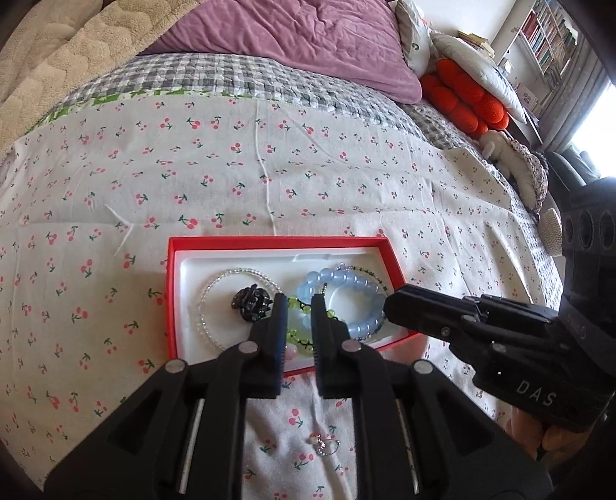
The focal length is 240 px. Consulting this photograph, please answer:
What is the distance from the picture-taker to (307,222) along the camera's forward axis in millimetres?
237

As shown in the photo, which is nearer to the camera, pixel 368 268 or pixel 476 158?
pixel 368 268

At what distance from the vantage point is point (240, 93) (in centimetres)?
28.4

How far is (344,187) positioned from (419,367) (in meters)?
0.246

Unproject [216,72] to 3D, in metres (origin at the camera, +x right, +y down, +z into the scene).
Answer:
(-0.126, -0.265, 0.283)

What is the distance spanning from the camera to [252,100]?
272 mm

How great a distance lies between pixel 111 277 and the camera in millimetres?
146

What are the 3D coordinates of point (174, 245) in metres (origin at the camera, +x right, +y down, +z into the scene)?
(-0.080, 0.002, 0.139)

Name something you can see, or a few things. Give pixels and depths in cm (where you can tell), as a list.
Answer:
- thin dark bead strand (369, 271)
- clear bead bracelet (208, 295)
- green bead bracelet (298, 307)
- red box (389, 262): 19.7 cm
- blue bead bracelet (346, 280)
- small ring (323, 445)

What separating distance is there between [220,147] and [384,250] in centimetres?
21.9

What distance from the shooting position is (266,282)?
164 millimetres

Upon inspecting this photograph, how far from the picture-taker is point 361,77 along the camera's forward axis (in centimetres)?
49.0

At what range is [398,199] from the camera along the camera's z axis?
0.318 m

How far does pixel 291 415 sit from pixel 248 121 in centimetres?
32.2

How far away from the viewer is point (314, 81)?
38.4cm

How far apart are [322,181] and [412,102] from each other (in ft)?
1.917

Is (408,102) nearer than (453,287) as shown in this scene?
No

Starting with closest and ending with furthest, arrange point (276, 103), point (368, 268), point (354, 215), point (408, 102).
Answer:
point (368, 268) → point (354, 215) → point (276, 103) → point (408, 102)
